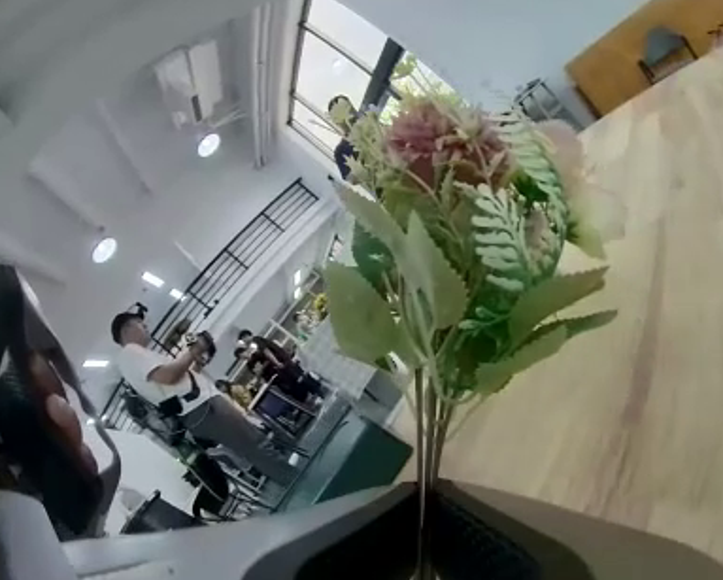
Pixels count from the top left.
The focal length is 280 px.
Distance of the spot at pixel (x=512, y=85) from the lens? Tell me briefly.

I'd say 9.1 feet.

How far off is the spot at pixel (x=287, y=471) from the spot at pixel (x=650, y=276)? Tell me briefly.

approx 6.7 feet

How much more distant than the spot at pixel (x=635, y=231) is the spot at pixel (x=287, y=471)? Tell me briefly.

Around 4.6 feet deeper.

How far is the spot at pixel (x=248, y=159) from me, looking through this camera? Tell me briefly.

Roughly 24.2 feet from the viewpoint.

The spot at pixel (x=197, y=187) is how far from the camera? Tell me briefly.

That's 23.2 feet.

